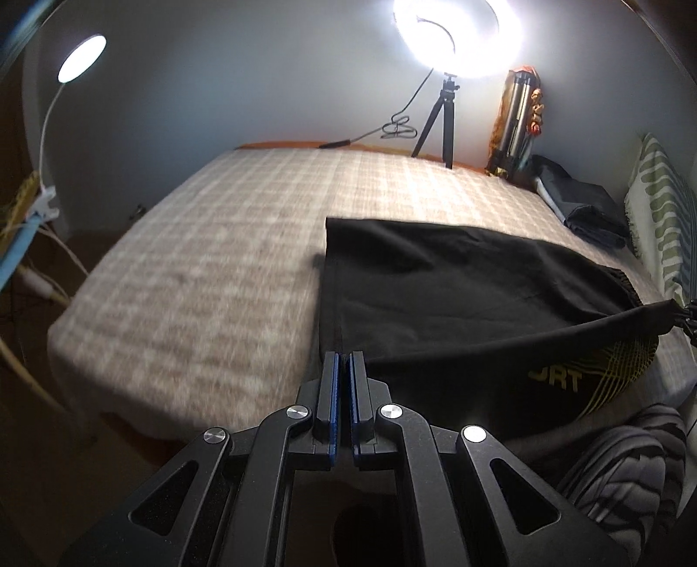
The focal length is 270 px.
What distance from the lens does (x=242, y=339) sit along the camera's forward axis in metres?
0.177

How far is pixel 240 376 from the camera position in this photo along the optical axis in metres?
0.158

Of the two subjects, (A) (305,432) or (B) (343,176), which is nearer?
(A) (305,432)

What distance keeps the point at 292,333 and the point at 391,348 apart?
0.070 meters

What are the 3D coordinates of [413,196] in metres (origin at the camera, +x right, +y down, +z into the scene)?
(0.096, -0.134, 0.358)

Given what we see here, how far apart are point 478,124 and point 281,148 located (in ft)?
1.503

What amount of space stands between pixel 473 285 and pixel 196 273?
26.3cm

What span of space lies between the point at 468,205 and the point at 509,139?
0.300m

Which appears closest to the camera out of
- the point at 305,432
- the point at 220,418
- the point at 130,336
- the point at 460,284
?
the point at 305,432

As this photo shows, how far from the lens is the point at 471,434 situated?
65 mm

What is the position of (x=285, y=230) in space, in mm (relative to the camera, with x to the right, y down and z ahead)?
(-64, -62, 274)

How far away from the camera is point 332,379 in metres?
0.099

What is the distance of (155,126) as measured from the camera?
1.676 ft

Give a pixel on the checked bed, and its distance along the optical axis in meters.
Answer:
(217, 244), 0.253 meters

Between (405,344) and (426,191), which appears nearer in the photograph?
(405,344)

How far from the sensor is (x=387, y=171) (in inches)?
16.67

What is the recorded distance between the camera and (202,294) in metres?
0.204

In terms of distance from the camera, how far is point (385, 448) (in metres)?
0.068
